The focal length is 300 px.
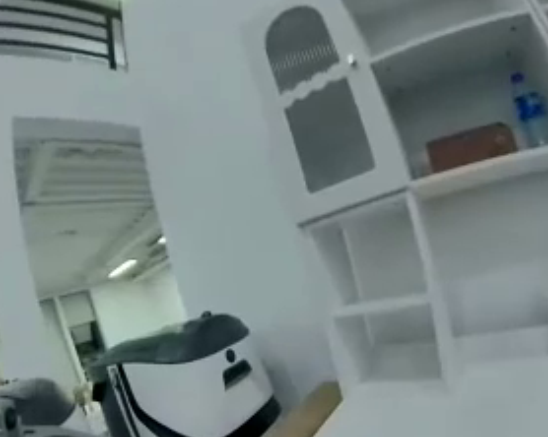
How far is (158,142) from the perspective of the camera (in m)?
1.897

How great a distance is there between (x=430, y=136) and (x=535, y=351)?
2.246 ft

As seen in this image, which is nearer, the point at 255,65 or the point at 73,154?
the point at 255,65

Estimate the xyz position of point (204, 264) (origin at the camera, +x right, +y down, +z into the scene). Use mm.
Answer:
(-394, 248, 1658)

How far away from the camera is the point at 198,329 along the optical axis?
104.2cm

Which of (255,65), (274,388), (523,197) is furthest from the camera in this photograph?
(274,388)

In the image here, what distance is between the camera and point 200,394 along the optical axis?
34.98 inches

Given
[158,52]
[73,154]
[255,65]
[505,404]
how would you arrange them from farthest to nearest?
[73,154] > [158,52] > [255,65] > [505,404]

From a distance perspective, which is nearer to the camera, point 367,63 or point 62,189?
point 367,63

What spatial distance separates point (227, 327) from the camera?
45.54 inches

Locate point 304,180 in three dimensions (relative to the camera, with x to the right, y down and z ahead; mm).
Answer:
(80, -103, 814)

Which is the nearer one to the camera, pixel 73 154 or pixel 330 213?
pixel 330 213

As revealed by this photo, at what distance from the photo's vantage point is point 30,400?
1.827 ft

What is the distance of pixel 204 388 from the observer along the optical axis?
90.7 cm

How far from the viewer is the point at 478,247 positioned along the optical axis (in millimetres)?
776

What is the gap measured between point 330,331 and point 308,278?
40.8cm

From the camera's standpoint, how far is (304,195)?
812 millimetres

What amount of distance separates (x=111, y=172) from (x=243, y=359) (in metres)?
2.453

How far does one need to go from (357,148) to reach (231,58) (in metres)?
1.024

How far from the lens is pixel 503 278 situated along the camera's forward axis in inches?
28.47

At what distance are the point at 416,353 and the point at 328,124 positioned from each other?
0.728 meters

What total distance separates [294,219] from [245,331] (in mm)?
652

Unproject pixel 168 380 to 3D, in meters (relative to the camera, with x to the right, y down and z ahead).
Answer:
(-0.379, 0.542, 0.901)
